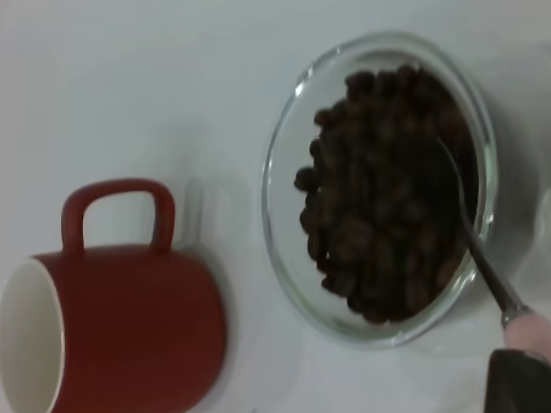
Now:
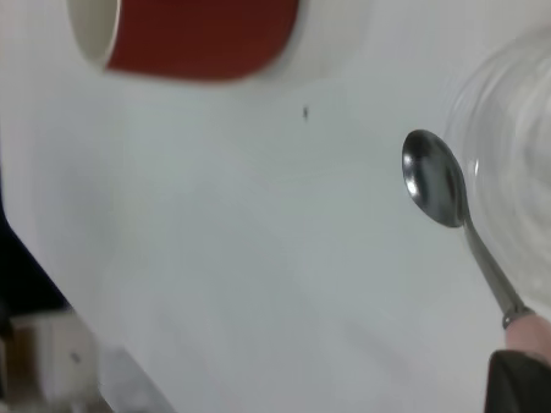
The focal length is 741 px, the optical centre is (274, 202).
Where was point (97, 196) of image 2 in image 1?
out of view
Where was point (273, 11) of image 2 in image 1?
[203, 357]
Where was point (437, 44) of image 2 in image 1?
[365, 401]
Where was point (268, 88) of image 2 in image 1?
out of view
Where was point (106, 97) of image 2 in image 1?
[14, 410]
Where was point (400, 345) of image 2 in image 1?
out of view
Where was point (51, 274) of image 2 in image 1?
out of view
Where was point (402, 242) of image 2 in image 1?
out of view
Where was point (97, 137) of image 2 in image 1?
out of view
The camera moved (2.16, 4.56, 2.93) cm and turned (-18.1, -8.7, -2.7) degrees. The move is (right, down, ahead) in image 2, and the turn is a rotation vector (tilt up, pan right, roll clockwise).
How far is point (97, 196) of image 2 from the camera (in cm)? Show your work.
Match in image 1: out of view, so can't triangulate
Estimated depth ≈ 63.7 cm
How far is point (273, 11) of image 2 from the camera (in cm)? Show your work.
Match in image 1: (203, 357)
Lens distortion: small
With the camera's turn undone = (203, 357) rotated by (18.1, 8.7, 2.7) degrees = (315, 119)
Disparity in y = 119 − 11 = 108 px
Pixels from centre = 119 − 202 = -83 px
Depth = (focal length × move down − pixels from centre × move ahead) ÷ disparity = (741 × 4.56 − (-83) × 2.93) ÷ 108 = (3378.96 − (-243.19)) ÷ 108 = 3622.15 ÷ 108 = 33.5 cm
